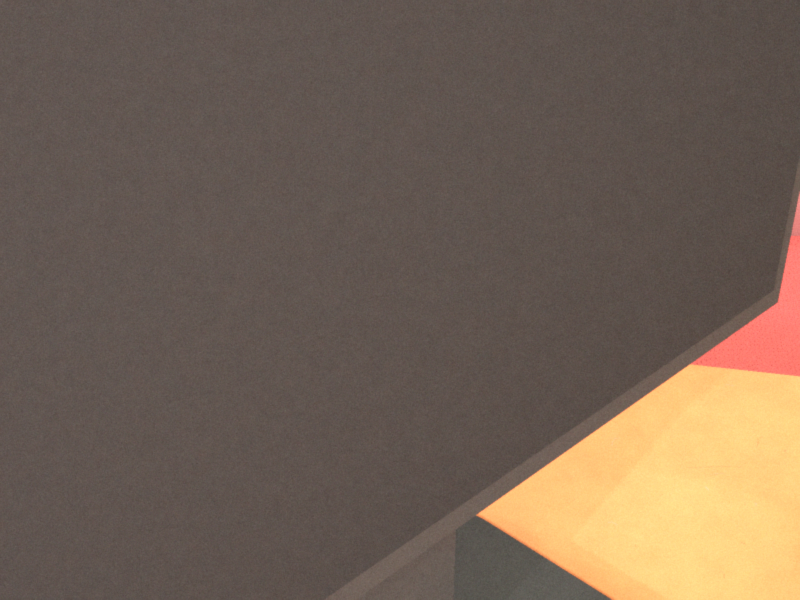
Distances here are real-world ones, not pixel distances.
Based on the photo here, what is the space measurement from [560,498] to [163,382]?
34.7 centimetres

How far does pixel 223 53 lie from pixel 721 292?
32.5 cm

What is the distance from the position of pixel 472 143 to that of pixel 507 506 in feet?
0.948

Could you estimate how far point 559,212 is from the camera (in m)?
0.399

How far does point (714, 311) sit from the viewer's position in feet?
1.724

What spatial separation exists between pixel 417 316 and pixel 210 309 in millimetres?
87

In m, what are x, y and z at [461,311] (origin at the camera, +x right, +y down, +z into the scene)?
(0.021, 0.004, 0.378)

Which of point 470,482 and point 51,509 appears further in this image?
point 470,482

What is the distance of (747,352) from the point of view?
2320 millimetres

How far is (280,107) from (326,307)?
0.066m

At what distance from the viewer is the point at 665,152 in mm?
439

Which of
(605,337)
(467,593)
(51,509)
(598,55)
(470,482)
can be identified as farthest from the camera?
(467,593)

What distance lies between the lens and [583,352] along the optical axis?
449 millimetres

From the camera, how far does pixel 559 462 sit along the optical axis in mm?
621

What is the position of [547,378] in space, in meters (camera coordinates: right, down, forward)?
(0.058, 0.031, 0.435)

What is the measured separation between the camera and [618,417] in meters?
0.659

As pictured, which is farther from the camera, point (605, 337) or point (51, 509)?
point (605, 337)

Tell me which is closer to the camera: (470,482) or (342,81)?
(342,81)

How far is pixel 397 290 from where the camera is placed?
349mm

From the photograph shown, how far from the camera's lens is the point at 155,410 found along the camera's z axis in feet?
0.964

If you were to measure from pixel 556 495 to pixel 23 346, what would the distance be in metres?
0.392

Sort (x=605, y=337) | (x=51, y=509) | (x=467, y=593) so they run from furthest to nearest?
1. (x=467, y=593)
2. (x=605, y=337)
3. (x=51, y=509)

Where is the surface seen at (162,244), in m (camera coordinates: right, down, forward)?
(-0.059, -0.014, 0.276)
